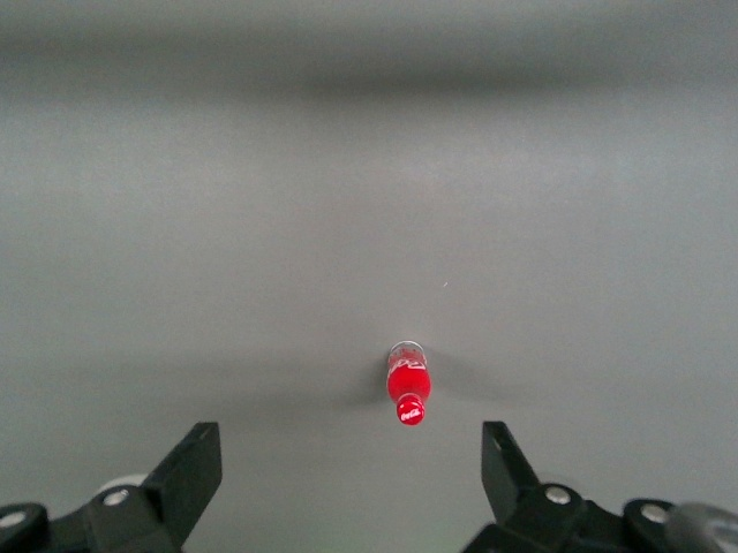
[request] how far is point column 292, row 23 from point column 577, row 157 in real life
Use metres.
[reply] 0.398 m.
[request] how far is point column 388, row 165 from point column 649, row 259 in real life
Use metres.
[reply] 0.367 m.
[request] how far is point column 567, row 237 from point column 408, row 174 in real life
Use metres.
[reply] 0.226 m.
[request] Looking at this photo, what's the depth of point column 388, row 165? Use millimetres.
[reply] 600 mm.
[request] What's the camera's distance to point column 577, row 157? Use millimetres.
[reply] 591 mm.
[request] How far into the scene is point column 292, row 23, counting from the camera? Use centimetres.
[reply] 57.4 cm.
